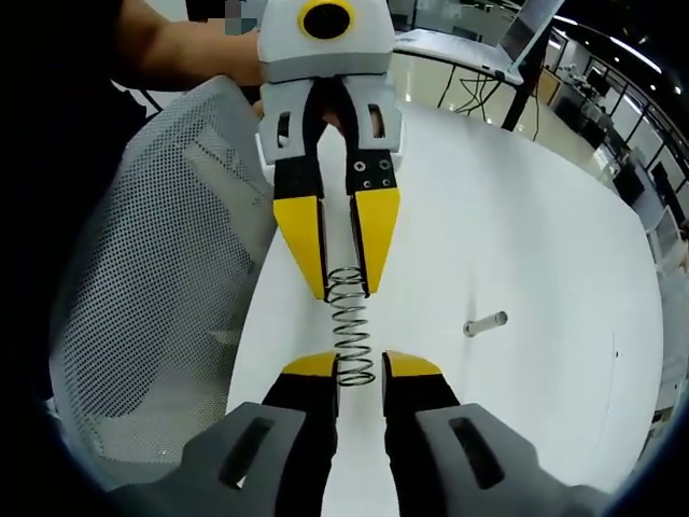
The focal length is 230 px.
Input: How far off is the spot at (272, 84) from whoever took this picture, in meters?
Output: 0.104 meters
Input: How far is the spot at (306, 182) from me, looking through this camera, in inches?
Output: 4.4 inches
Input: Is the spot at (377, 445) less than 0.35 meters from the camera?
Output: yes
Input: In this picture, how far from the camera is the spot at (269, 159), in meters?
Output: 0.112 meters
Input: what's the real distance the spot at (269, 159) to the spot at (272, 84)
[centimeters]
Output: 5.2 centimeters
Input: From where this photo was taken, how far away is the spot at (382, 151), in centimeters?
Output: 11.2 centimeters
